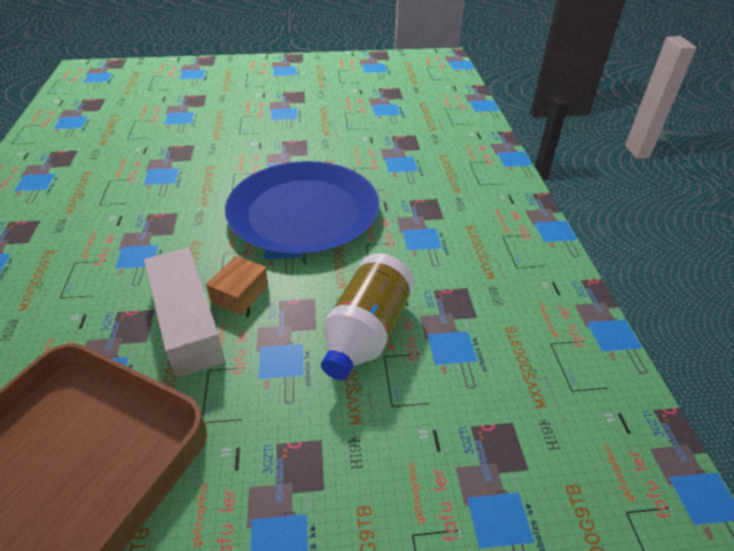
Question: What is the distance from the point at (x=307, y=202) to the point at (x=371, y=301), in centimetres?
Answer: 27.5 centimetres

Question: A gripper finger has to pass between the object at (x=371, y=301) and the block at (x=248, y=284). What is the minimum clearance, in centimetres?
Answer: 10.6 centimetres

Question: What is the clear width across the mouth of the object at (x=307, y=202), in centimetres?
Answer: 21.1 centimetres

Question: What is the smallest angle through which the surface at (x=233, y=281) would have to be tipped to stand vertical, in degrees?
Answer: 90°

